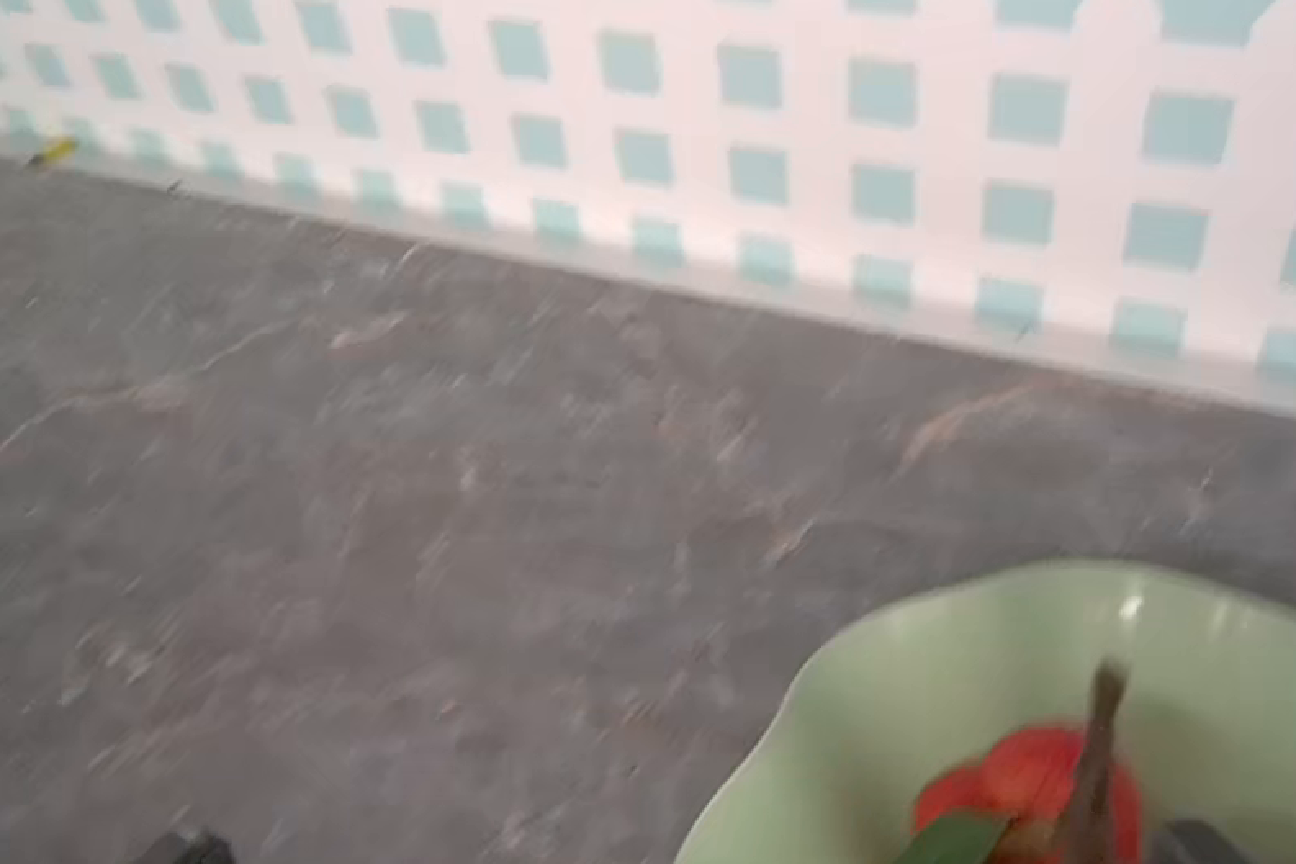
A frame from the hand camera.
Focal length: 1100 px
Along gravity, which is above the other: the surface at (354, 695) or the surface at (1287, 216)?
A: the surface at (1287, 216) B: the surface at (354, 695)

A

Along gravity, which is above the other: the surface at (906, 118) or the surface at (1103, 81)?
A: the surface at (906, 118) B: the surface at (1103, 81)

B

